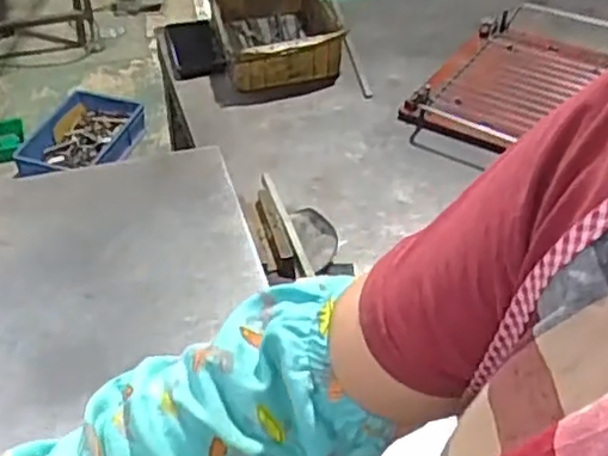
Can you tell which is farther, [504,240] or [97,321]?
[97,321]

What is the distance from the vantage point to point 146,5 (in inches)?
109.23

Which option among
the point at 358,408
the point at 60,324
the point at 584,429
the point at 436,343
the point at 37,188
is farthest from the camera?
the point at 37,188

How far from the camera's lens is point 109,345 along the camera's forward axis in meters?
0.63

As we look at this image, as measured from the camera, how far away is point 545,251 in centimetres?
26.5

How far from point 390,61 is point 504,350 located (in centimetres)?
98.0

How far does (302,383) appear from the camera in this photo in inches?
14.49

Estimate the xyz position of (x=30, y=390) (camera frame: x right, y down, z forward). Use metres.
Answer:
(-0.224, 0.133, 0.589)

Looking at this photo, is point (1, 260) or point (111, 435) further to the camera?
point (1, 260)

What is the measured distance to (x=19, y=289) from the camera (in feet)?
2.18

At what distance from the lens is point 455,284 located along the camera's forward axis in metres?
0.30

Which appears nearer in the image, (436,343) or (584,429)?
(584,429)

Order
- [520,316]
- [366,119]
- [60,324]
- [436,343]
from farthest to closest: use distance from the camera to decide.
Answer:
[366,119] → [60,324] → [436,343] → [520,316]

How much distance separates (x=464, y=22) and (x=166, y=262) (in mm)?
850

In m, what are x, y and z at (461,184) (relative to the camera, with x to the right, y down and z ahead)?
(0.197, -0.054, 0.992)

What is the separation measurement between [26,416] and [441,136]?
0.69m

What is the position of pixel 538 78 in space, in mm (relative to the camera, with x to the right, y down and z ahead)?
(338, -217, 1163)

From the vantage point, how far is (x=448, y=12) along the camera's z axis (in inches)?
53.02

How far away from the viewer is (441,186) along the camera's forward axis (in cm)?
98.8

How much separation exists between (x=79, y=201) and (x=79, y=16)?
1996 mm

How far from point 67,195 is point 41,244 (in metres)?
0.07

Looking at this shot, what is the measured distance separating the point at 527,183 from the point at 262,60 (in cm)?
87.3

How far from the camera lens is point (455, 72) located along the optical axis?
1.18 meters
